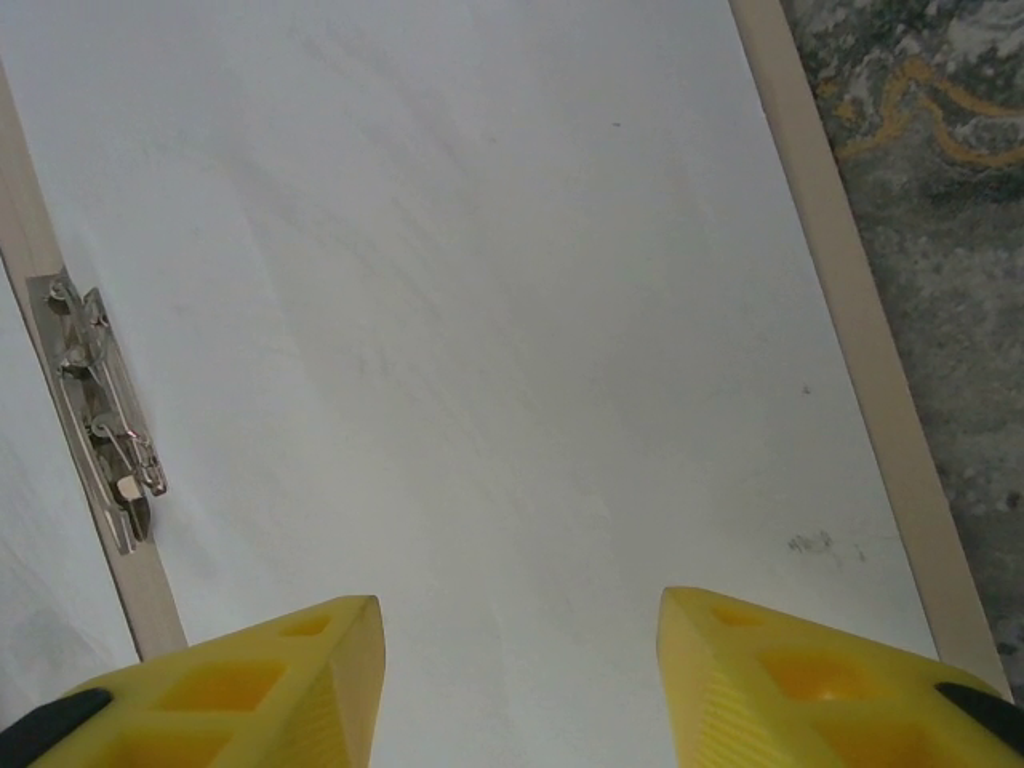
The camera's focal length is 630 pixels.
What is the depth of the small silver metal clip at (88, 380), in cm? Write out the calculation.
True span ~ 10.1 cm
Edge pixels: (51, 276), (145, 540)
Span in the image = sqrt((145 - 51)**2 + (540 - 276)**2) = 280 px
Distance from the camera = focal length * true span / span in the image = 630 * 10.1 / 280 = 22.7 cm
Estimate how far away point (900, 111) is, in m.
0.086
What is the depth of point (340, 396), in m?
0.156
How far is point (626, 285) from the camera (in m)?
0.112
